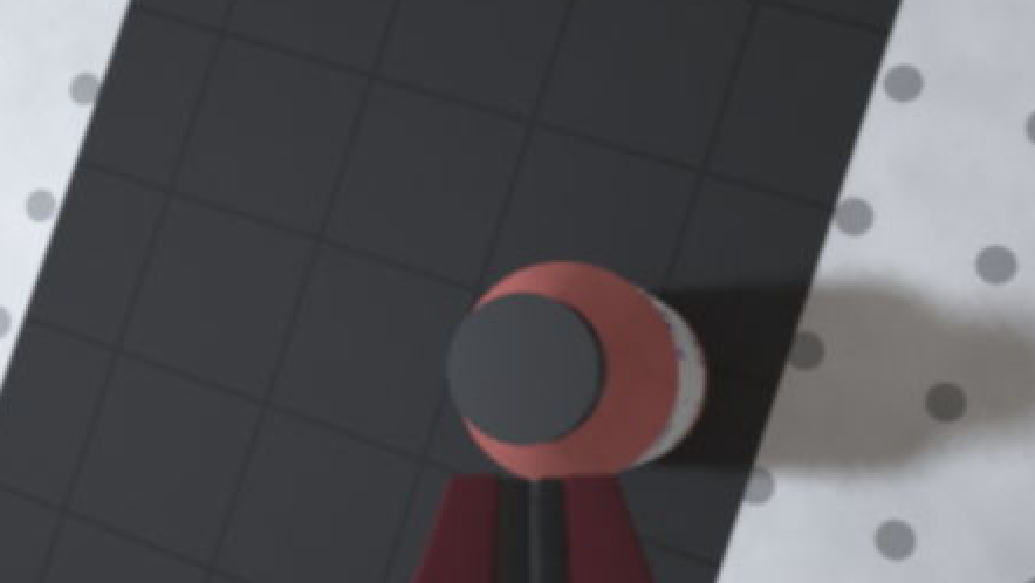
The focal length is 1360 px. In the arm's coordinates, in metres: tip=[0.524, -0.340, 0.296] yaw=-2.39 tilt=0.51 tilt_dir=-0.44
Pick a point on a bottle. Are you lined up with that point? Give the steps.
Bottle: at (565, 371)
Spot straight below the gripper: (733, 449)
Gap right in the image ≈ -0.023 m
Gap up in the image ≈ 0.020 m
Image right, in the arm's axes = (cos(yaw), sin(yaw)) = (cos(-2.39), sin(-2.39)) = (-0.731, -0.683)
Image up, in the arm's axes = (-sin(yaw), cos(yaw)) = (0.683, -0.731)
Move = gap right × image right + gap up × image up = -0.023 × (-0.731, -0.683) + 0.020 × (0.683, -0.731) = (0.030, 0.001) m
New position = tip + move = (0.524, -0.340) + (0.030, 0.001) = (0.554, -0.339) m
Length of the move = √(0.030² + 0.001²) = 0.030 m
Lined up (within 0.02 m)? 0.030 ≥ 0.02, so no
